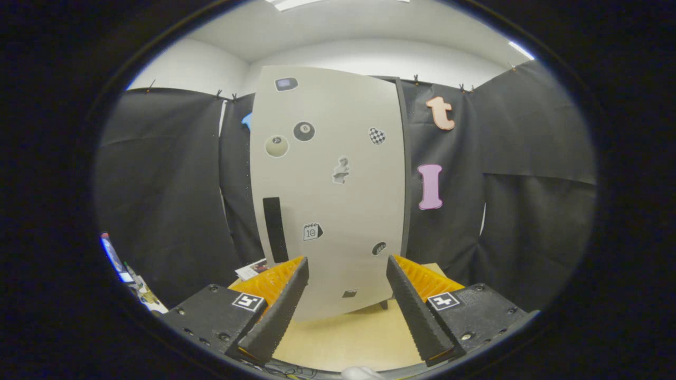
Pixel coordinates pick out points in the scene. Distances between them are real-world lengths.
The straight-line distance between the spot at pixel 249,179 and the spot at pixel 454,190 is 1.264 m.
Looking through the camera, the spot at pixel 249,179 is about 0.929 m away.
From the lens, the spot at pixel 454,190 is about 0.917 m away.
